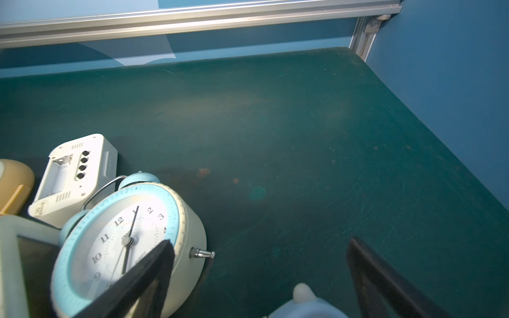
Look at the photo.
With respect to the fingers, the alarm clock at pixel <142, 215> is located on the left.
For the fingertips to be even with the alarm clock at pixel <142, 215>, the arm must advance 41 mm.
